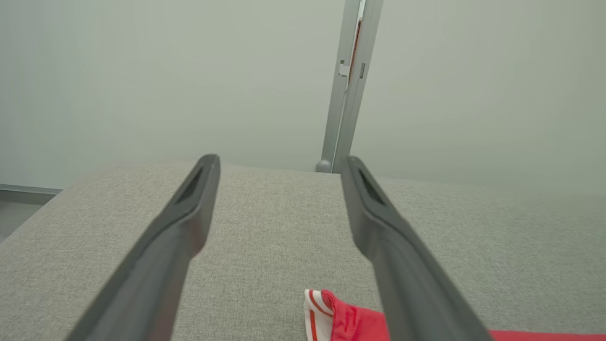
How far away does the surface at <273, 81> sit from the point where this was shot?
Around 71.6 cm.
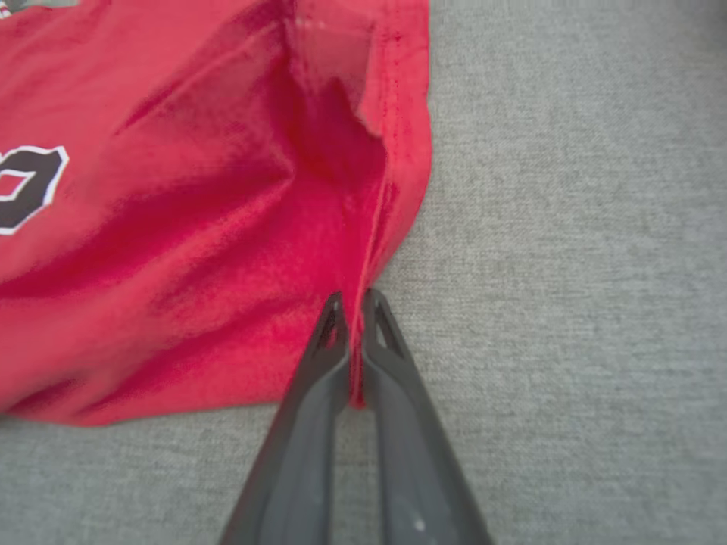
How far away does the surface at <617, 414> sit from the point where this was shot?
Around 9.1 cm.
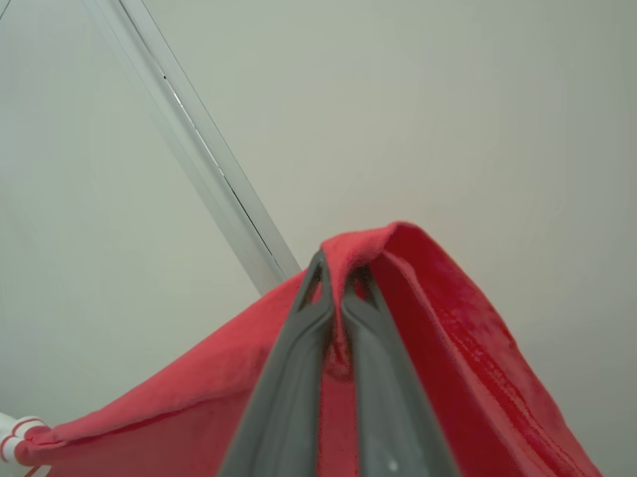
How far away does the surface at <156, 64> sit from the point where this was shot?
Around 47.0 cm.
